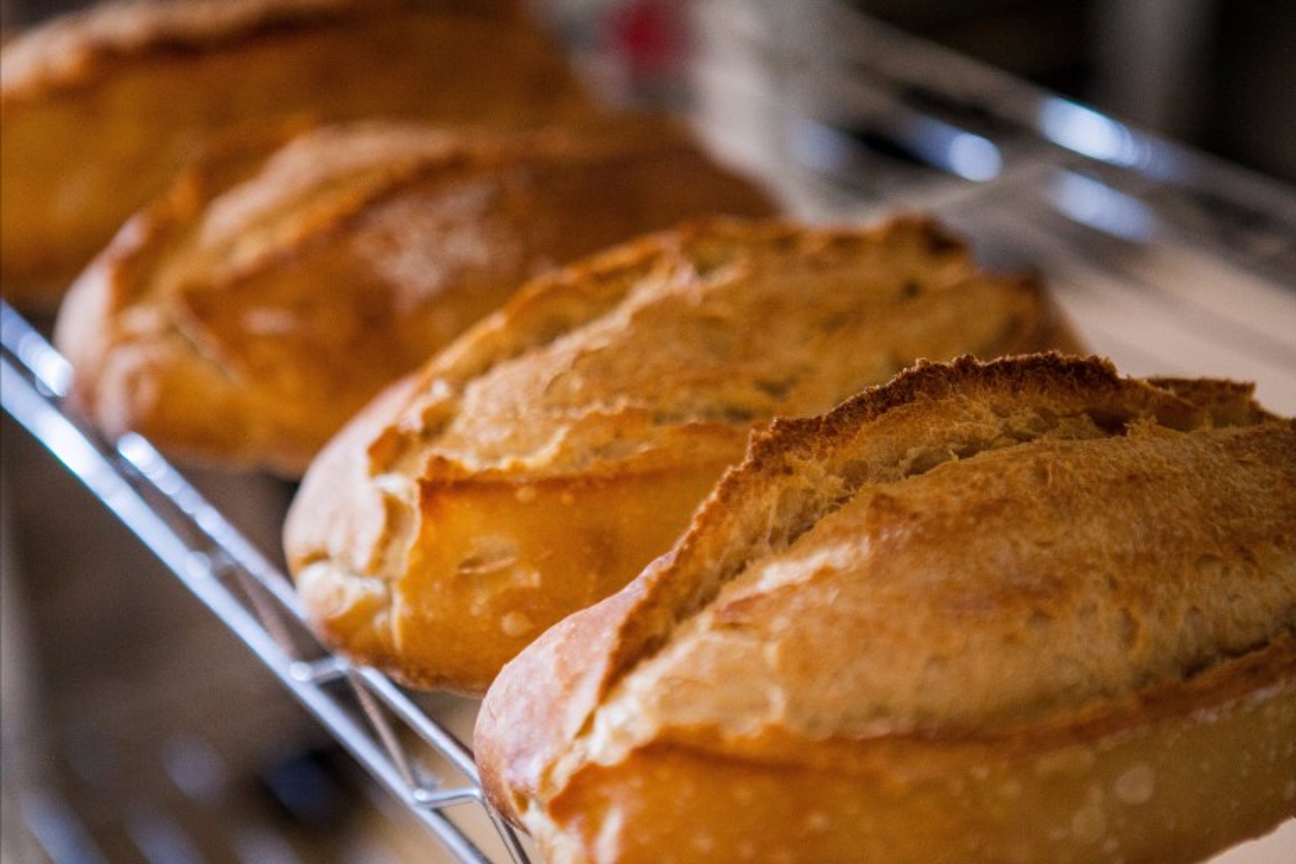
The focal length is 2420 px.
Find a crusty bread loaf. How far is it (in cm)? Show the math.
Position in the image: (611, 427)
Edges: (301, 589), (962, 245)
Span in the image = √((962 − 301)² + (589 − 245)²) = 745 px
Actual span ≈ 18.0 cm
Distance from the camera = focal length × actual span / span in the image = 2420 × 18.0 / 745 = 58.5 cm
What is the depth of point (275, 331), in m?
0.680
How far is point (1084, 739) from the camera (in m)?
0.472
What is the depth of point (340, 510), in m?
0.593
